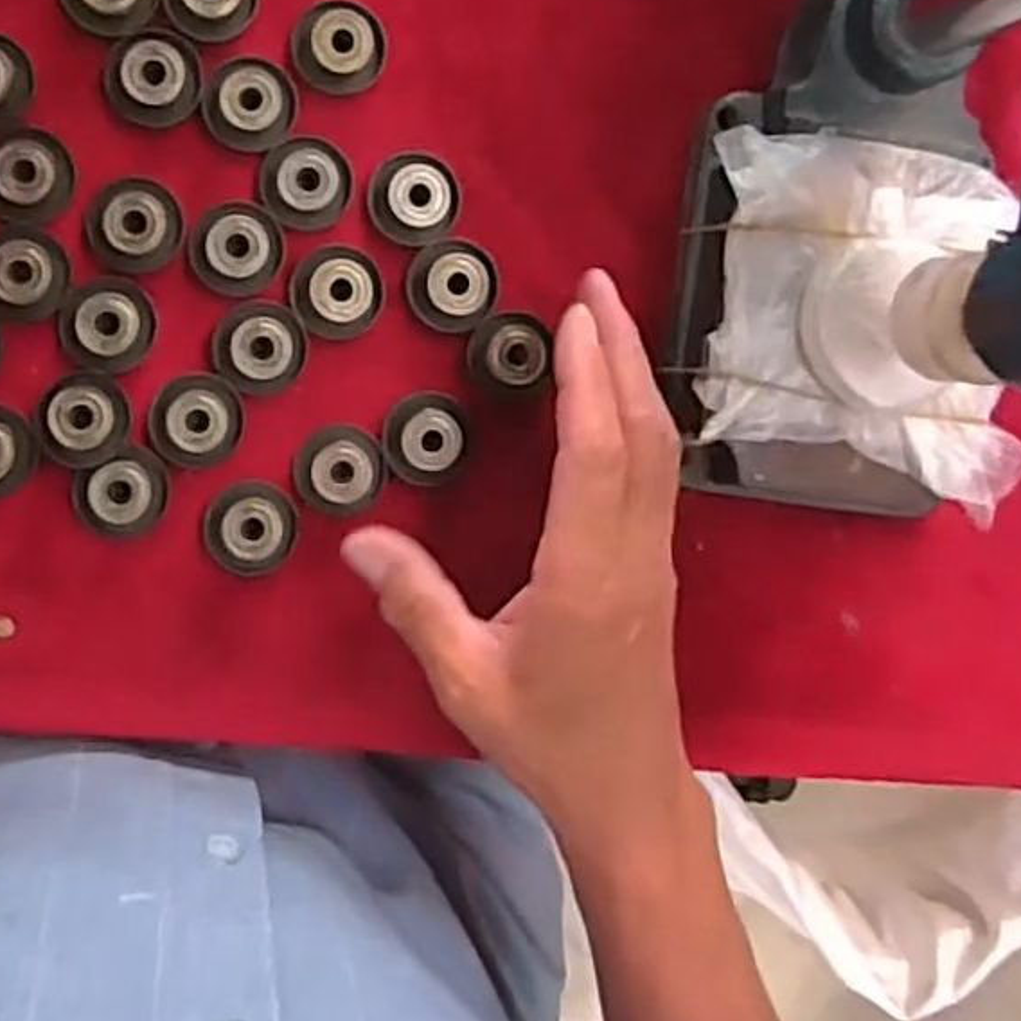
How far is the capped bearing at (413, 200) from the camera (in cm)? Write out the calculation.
Opposite edges: (413, 153), (413, 248)
Actual size ≈ 3.4 cm
Apparent size = 248 - 153 = 95 px
Focal length ≈ 1080 px
Distance from the camera = focal length · actual size / apparent size = 1080 · 3.4 / 95 = 38.7 cm
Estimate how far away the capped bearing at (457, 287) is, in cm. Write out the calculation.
Opposite edges: (449, 239), (449, 335)
Actual size ≈ 3.4 cm
Apparent size = 335 - 239 = 96 px
Distance from the camera = focal length · actual size / apparent size = 1080 · 3.4 / 96 = 38.2 cm
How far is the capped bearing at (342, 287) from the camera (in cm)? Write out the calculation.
Opposite edges: (337, 246), (337, 341)
Actual size ≈ 3.4 cm
Apparent size = 341 - 246 = 95 px
Distance from the camera = focal length · actual size / apparent size = 1080 · 3.4 / 95 = 38.7 cm
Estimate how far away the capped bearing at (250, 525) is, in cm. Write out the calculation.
Opposite edges: (202, 530), (298, 530)
Actual size ≈ 3.4 cm
Apparent size = 298 - 202 = 96 px
Distance from the camera = focal length · actual size / apparent size = 1080 · 3.4 / 96 = 38.2 cm
